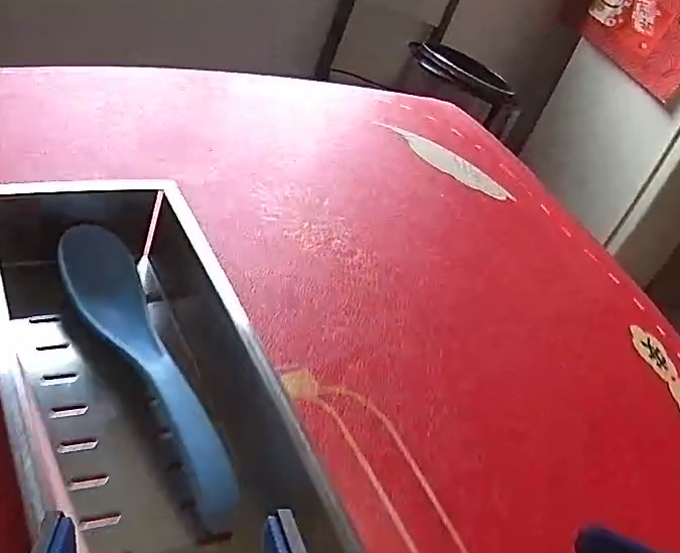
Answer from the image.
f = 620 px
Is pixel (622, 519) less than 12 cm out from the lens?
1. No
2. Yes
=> 1
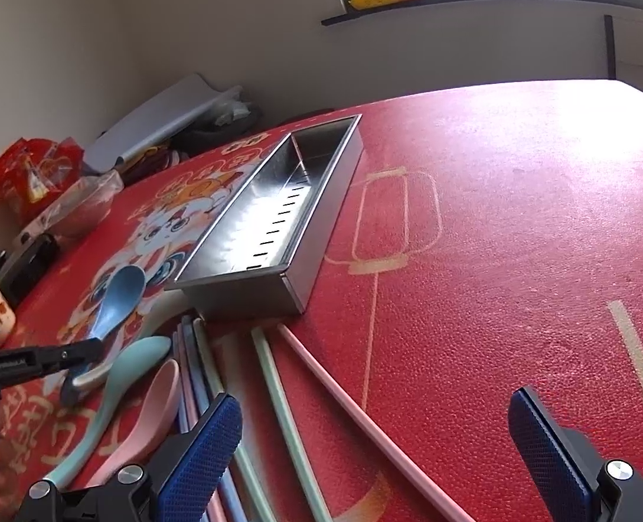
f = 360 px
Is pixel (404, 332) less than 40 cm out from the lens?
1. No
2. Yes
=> 2
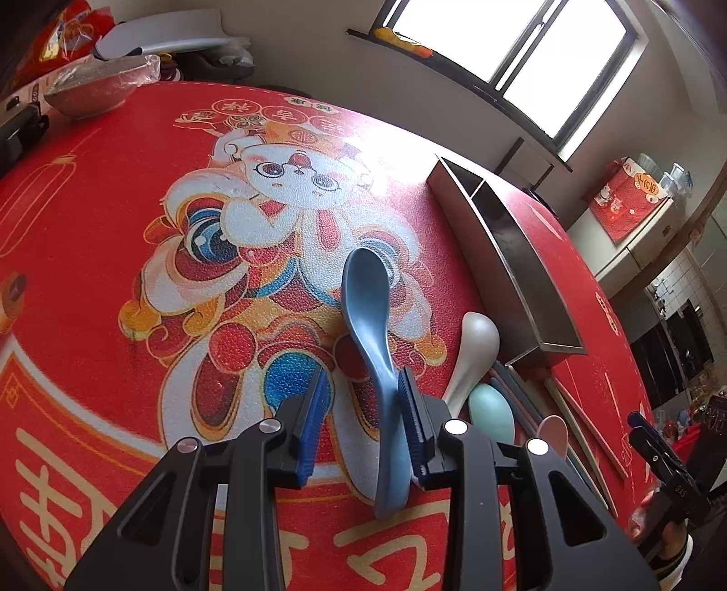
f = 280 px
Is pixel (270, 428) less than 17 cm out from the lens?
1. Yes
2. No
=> 1
